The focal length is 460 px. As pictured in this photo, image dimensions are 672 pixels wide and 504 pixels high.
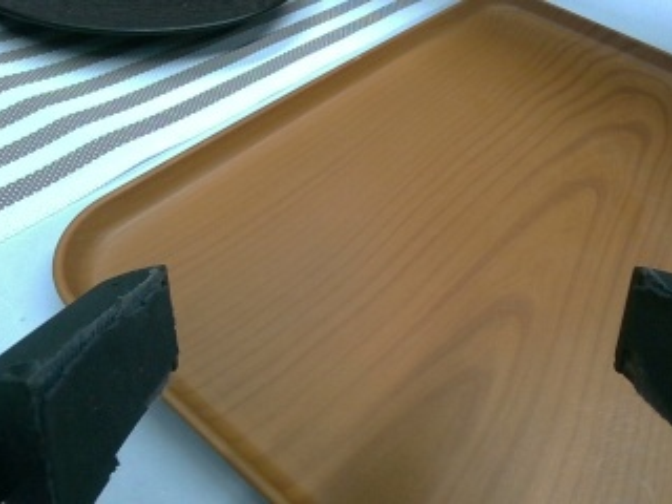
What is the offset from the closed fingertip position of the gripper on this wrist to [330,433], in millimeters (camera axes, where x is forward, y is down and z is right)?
(23, 48, -16)

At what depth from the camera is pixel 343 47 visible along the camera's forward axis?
28.8 centimetres

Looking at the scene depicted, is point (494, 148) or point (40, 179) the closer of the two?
point (40, 179)

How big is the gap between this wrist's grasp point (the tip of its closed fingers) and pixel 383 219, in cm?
8.3

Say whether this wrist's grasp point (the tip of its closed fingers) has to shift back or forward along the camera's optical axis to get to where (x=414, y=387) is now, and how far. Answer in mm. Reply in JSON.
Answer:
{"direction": "forward", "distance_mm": 35}

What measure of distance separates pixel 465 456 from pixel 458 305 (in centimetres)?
5.4

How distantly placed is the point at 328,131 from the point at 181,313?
0.12 m

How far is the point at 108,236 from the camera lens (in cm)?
17.0

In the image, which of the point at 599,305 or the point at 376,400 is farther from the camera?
the point at 599,305

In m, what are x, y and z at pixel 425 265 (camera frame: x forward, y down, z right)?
(0.179, 0.005, 0.035)

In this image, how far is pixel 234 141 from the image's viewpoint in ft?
0.67

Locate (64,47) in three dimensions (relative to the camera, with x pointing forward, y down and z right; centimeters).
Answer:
(24.8, -11.0, -14.6)

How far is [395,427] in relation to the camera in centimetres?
13.8

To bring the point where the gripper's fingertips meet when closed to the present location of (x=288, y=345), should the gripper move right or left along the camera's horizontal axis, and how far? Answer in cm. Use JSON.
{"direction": "left", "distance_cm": 3.0}

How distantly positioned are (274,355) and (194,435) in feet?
0.11

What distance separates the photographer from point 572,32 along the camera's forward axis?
1.085 ft

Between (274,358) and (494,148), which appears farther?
(494,148)

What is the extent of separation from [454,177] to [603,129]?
11.4cm

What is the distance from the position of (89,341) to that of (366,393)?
9.8 centimetres

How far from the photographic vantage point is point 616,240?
0.657 feet

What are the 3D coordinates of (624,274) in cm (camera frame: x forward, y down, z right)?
(18.8, 0.9, 12.3)

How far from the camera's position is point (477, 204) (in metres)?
0.20

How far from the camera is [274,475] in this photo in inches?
5.00

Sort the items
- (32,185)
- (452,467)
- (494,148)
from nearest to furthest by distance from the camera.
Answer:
(452,467), (32,185), (494,148)

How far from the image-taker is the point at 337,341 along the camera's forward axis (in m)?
0.15

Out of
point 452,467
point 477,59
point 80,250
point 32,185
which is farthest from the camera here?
point 477,59

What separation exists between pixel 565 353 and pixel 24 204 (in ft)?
0.70
